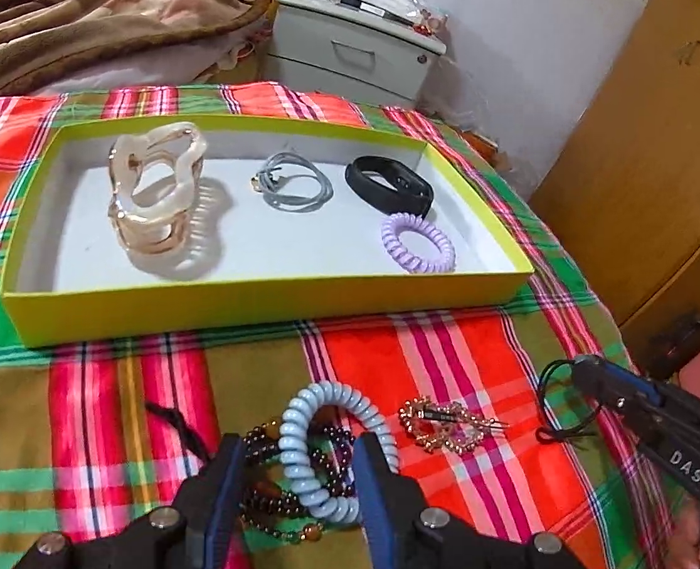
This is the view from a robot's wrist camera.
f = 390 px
1. Can you measure point column 126, row 200 to point column 490, row 55? [mm] Digits only.
1401
2. What's the distance from my viewpoint to point column 490, row 55? [mm] Digits only.
1135
3. What depth would a depth sensor at the camera report for point column 126, row 200? [mm] Digits only.
149
4. how far between point column 134, row 440 and point column 349, row 251
[mm] Digits only.
153
